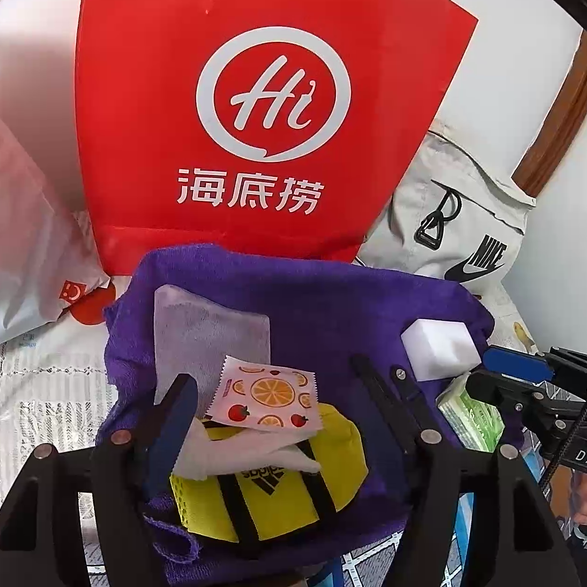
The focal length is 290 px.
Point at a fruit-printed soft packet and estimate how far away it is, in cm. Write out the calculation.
Pixel: (263, 397)
Edge pixels: (218, 388), (317, 407)
Size in pixels = √((317 − 218)² + (407 − 388)²) = 101 px
True size ≈ 6.0 cm
Depth = focal length × true size / size in pixels = 290 × 6.0 / 101 = 17.2 cm
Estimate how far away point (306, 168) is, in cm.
16.8
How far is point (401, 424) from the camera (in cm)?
8.0
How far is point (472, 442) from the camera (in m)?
0.19
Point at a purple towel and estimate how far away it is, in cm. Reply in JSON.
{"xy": [328, 310], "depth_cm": 24.6}
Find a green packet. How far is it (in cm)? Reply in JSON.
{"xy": [477, 423], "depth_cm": 19.0}
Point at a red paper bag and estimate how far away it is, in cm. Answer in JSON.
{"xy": [247, 115], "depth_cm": 13.2}
